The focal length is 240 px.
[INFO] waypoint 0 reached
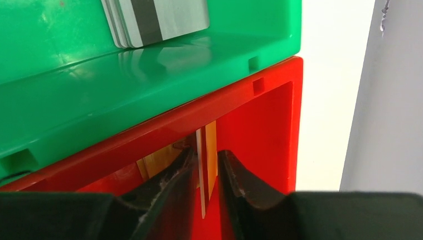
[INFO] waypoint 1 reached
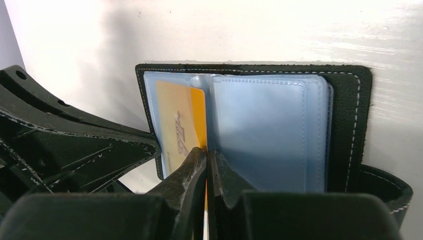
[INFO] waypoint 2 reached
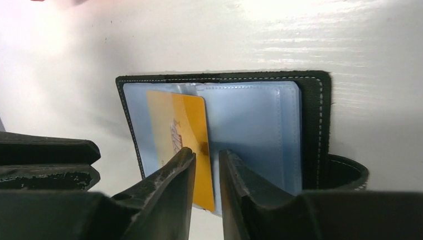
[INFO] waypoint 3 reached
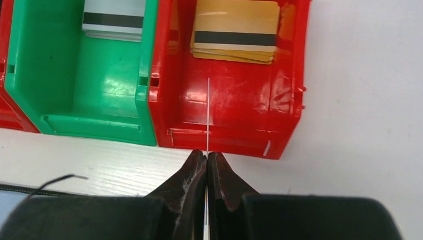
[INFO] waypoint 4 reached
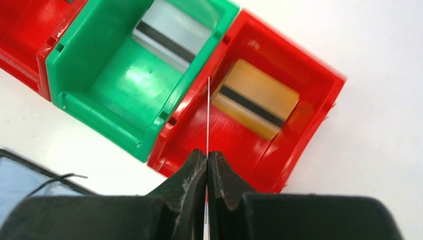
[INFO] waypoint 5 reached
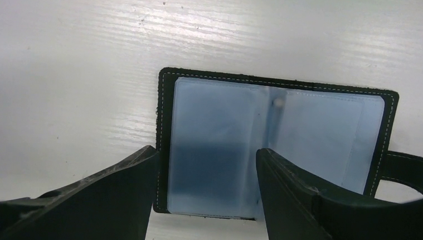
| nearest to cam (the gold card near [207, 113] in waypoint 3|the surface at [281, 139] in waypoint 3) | the surface at [281, 139] in waypoint 3 |
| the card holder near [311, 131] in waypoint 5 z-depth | 16.4 centimeters |
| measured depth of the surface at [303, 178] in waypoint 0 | 35.3 centimeters |
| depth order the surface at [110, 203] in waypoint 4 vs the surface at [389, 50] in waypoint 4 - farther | the surface at [389, 50] in waypoint 4 |
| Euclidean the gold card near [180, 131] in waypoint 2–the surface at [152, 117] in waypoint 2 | 3.0 centimeters |
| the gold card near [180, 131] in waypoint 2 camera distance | 16.6 centimeters |
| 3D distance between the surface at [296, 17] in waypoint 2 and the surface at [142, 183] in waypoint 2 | 9.7 centimeters |
